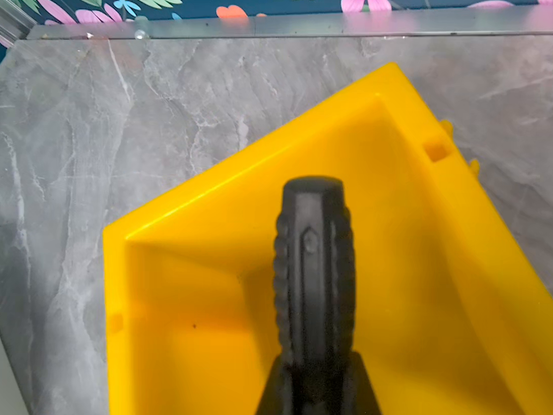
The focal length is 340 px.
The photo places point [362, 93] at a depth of 10.6 cm.
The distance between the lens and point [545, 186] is 14.4 cm.
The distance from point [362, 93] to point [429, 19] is 15.3 cm.
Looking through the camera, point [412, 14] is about 21.8 cm away.
